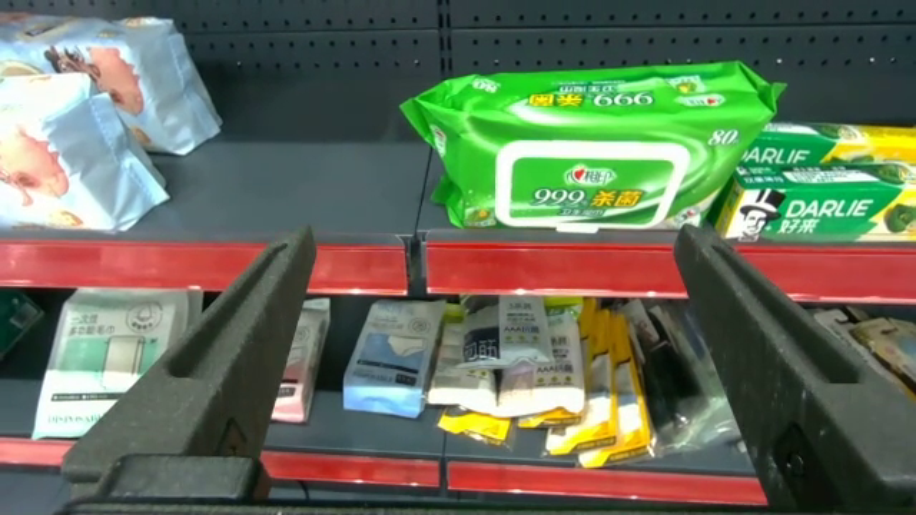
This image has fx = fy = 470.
Question: Before I go further, how long is the green wipes pack seen at [583, 150] (cm)? Answer in JSON.
Answer: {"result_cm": 18.3}

Question: The green wipes pack seen at [583, 150] or the pale blue pack seen at [387, 374]: which one is nearer the camera? Answer in JSON.
Answer: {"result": "green wipes pack"}

Question: Can you estimate how wide the green wipes pack seen at [583, 150] actually is (cm)? Answer in JSON.
Answer: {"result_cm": 10.2}

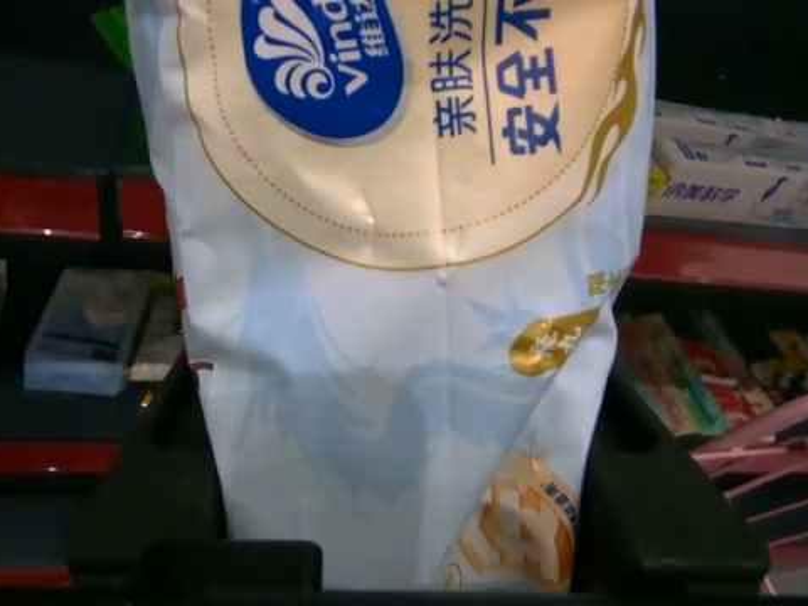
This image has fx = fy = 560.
Question: Before I go further, how long is the pale blue soft pack seen at [78, 354] (cm)? Answer in JSON.
Answer: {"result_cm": 17.0}

Question: Can you estimate how wide the pale blue soft pack seen at [78, 354] actually is (cm)? Answer in JSON.
Answer: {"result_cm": 11.6}

